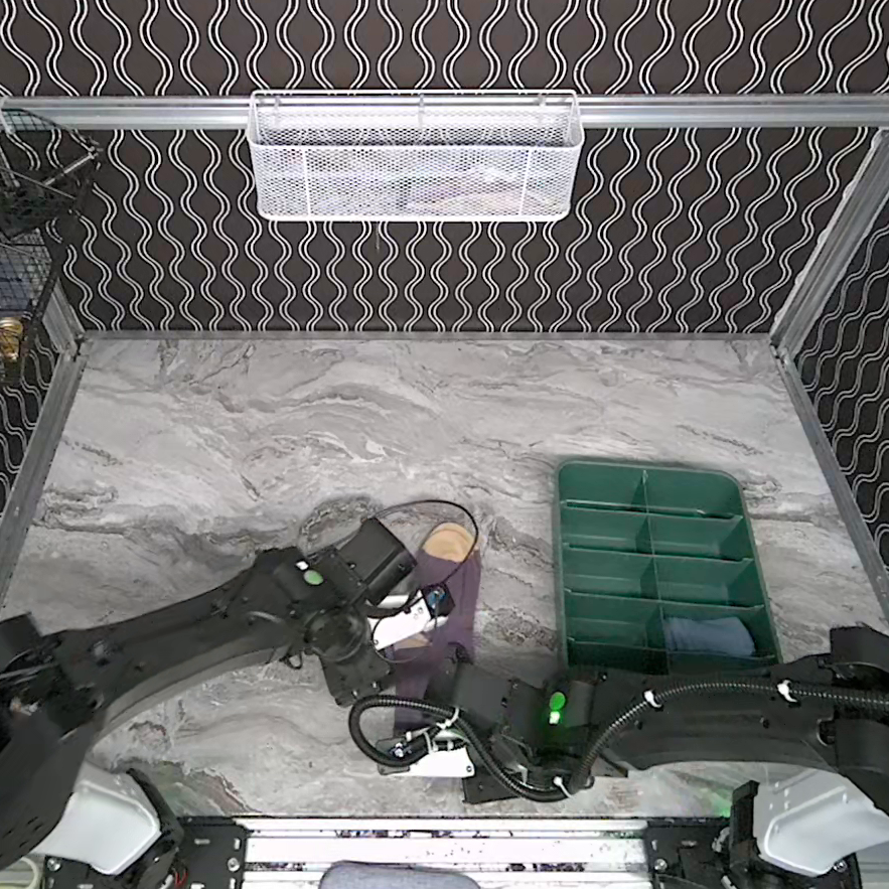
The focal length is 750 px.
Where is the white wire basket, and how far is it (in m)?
(305, 155), 0.871 m
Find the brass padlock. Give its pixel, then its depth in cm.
(8, 327), 83.7 cm
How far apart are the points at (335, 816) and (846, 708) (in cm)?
52.7
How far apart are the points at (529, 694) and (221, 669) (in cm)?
27.1
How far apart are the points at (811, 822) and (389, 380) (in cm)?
77.5
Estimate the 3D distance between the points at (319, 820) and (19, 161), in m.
0.905
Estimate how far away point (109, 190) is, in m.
1.073
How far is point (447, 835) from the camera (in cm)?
79.1
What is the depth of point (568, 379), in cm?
118.0
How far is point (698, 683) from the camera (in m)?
0.543
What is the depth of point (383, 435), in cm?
110.7
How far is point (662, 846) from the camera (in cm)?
76.7
